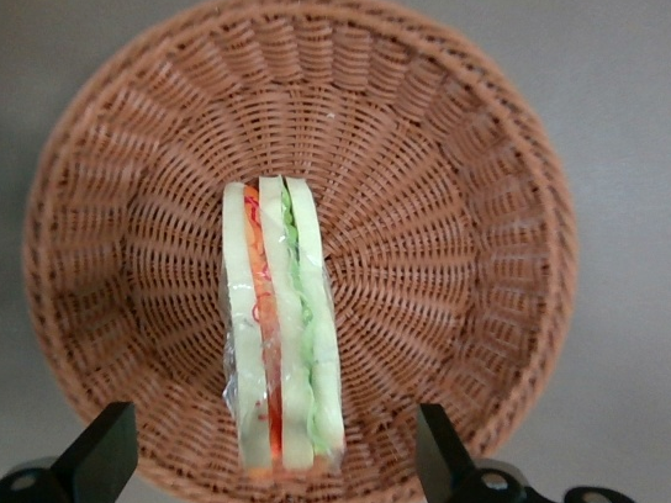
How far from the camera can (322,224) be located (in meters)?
0.287

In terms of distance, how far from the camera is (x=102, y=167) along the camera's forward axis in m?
0.257

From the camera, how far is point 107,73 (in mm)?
231

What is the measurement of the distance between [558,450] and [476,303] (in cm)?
13.3

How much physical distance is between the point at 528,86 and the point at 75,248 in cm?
28.0

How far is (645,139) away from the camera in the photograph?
30.1 cm

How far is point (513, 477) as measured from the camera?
10.6 cm

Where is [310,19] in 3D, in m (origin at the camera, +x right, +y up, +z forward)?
(-0.013, 0.114, 0.236)

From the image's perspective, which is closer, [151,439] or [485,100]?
[485,100]

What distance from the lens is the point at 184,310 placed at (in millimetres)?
293

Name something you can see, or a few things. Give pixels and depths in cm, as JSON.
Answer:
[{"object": "sandwich", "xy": [278, 326], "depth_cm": 21.7}, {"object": "basket", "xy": [448, 202], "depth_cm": 28.6}]

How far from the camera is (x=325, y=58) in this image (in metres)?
0.256

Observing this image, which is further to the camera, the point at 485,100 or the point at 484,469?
the point at 485,100

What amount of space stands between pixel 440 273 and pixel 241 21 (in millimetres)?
178

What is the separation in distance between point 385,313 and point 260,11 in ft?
0.590

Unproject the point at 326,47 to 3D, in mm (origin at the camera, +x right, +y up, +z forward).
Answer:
(-5, 106, 249)

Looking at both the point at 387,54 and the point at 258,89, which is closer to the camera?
the point at 387,54

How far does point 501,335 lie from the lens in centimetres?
27.9
